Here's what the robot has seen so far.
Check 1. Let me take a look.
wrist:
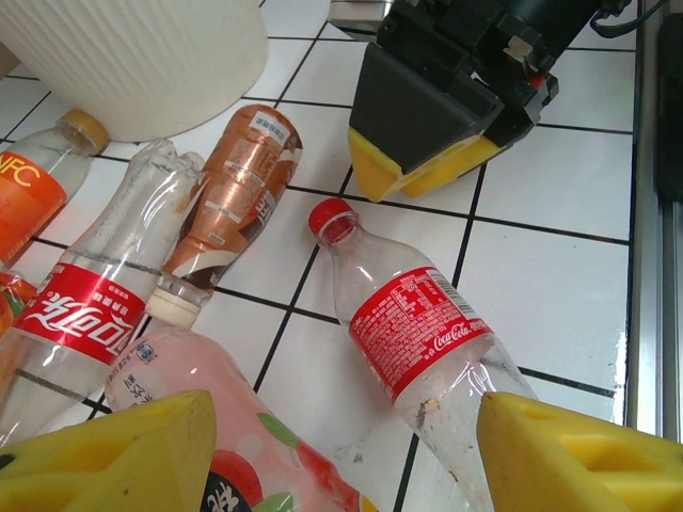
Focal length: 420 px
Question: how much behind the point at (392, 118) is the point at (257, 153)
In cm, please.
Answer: 10.5 cm

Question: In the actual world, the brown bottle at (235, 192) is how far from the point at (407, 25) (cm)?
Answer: 15.1 cm

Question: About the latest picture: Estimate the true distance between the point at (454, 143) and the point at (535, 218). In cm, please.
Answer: 14.2 cm

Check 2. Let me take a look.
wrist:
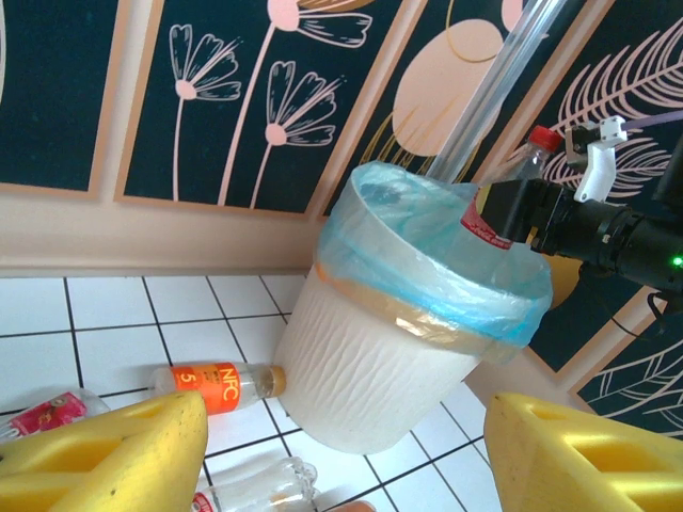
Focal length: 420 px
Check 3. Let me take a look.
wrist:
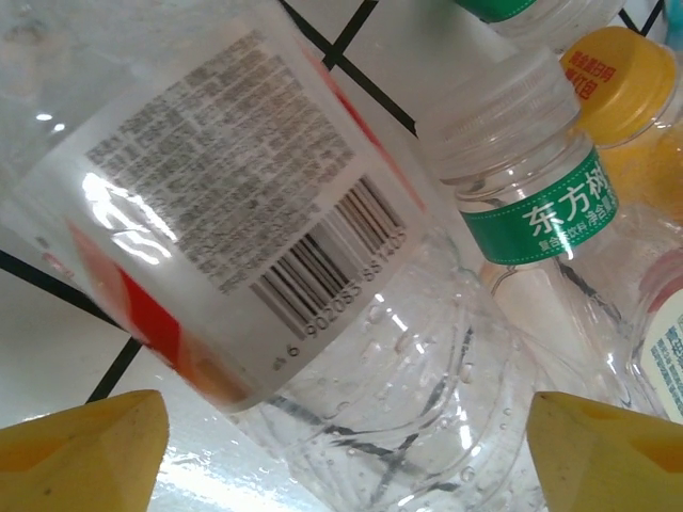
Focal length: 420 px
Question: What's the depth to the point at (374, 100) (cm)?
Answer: 13.6 cm

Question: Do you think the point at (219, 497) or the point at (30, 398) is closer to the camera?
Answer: the point at (30, 398)

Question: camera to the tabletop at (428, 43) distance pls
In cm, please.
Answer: 14.1 cm

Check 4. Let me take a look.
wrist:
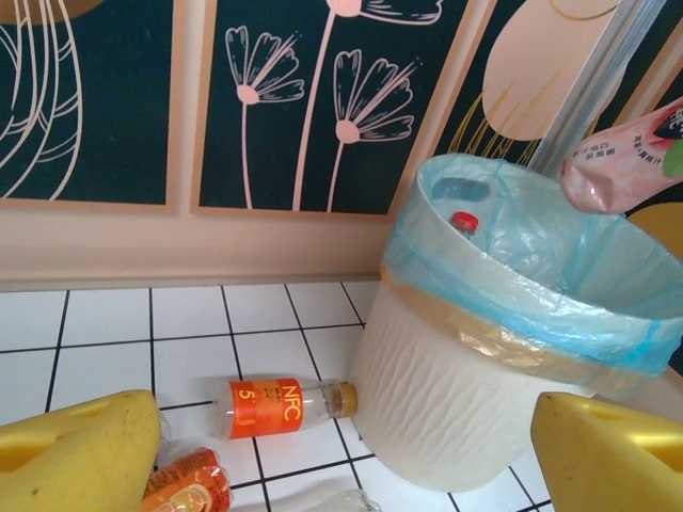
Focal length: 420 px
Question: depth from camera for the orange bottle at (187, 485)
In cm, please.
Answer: 35.0 cm

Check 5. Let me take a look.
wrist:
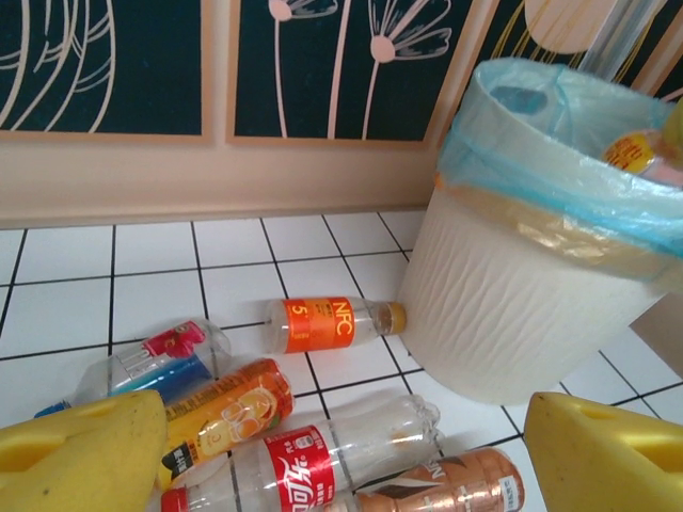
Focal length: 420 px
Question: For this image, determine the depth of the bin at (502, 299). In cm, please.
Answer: 37.0 cm

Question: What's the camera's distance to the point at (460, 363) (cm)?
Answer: 44.7 cm

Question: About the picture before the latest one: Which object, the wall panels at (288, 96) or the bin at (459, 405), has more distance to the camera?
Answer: the wall panels

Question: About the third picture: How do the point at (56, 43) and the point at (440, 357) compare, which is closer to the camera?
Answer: the point at (56, 43)

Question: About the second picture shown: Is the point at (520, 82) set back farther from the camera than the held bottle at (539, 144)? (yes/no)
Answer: yes

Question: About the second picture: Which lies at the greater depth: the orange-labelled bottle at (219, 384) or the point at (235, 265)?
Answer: the point at (235, 265)

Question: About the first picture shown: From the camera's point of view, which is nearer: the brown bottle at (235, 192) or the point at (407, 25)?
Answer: the point at (407, 25)

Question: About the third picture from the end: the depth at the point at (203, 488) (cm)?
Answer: 12.8 cm

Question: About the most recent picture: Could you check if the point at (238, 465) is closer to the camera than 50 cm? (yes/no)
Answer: yes

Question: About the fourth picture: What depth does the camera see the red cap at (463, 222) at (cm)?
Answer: 50.6 cm

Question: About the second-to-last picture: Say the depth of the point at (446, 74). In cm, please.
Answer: 59.3 cm

